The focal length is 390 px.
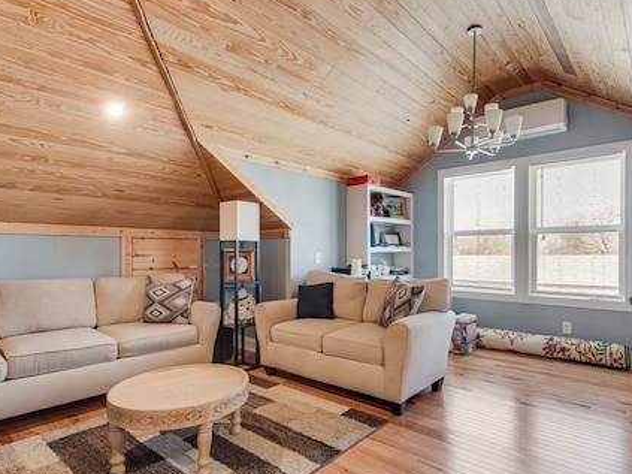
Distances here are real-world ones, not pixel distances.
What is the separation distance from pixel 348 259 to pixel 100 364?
110 inches

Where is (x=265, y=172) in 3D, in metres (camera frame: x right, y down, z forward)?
(-0.49, -0.65, 4.04)

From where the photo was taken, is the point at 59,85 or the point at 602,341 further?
the point at 602,341

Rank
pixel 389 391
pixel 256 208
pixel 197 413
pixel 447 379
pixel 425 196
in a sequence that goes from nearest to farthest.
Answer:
1. pixel 197 413
2. pixel 389 391
3. pixel 447 379
4. pixel 256 208
5. pixel 425 196

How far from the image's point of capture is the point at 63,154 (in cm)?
316

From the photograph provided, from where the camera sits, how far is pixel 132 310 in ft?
12.2

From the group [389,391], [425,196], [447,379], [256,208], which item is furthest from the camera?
[425,196]

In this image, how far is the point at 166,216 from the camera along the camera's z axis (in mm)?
4306

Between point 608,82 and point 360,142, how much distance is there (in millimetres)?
2294

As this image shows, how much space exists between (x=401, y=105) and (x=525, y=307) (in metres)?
2.55

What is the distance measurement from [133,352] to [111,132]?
168 centimetres

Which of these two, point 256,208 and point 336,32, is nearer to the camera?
point 336,32

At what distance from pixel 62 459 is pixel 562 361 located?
403 cm

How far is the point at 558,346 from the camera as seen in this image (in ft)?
11.8

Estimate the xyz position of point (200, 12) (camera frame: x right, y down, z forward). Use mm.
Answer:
(-678, -1352, 2478)

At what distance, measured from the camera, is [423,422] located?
2.44 metres

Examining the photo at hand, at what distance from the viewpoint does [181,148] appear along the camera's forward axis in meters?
3.53

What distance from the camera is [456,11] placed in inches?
105

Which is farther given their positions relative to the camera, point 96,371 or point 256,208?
point 256,208

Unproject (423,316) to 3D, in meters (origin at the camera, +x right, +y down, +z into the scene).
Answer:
(0.82, 0.60, 2.83)

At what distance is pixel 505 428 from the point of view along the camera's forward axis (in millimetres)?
2298

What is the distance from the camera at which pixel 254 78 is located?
9.96 feet

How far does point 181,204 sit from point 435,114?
2.85m
